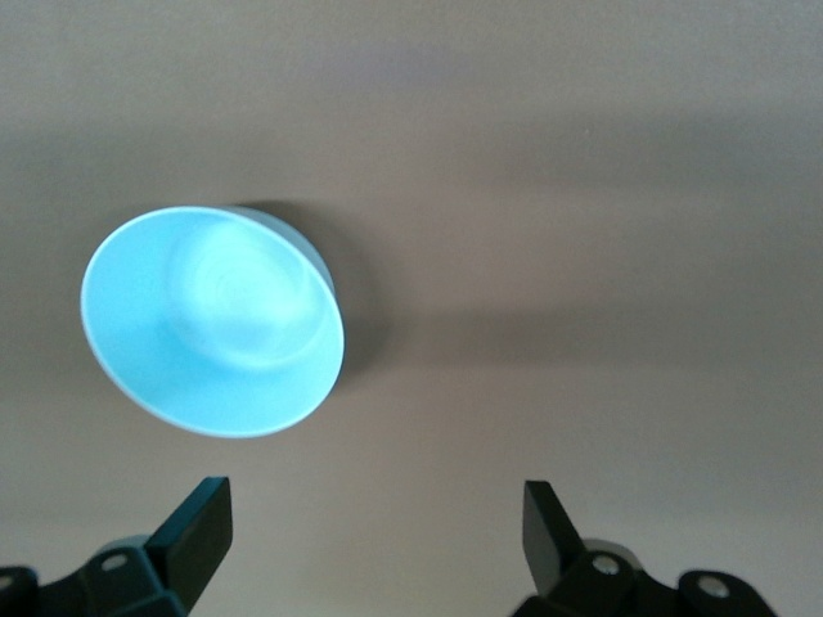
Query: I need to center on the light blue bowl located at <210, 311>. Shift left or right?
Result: Left.
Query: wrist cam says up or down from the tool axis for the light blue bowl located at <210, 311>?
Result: Up.
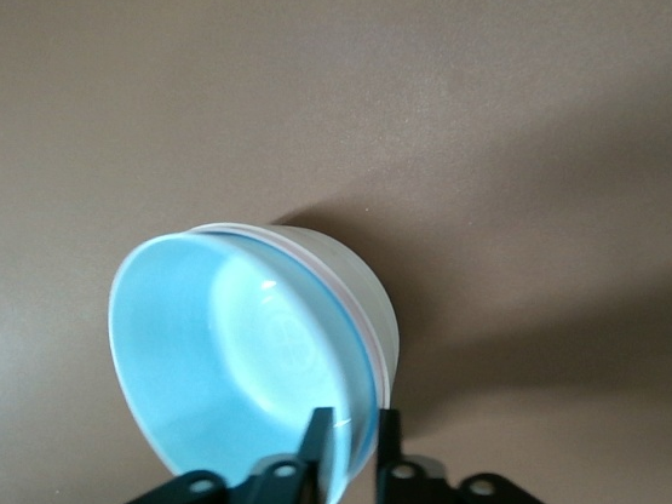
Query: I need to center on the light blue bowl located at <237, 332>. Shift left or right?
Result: Left.
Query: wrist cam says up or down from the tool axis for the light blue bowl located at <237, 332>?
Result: Up.
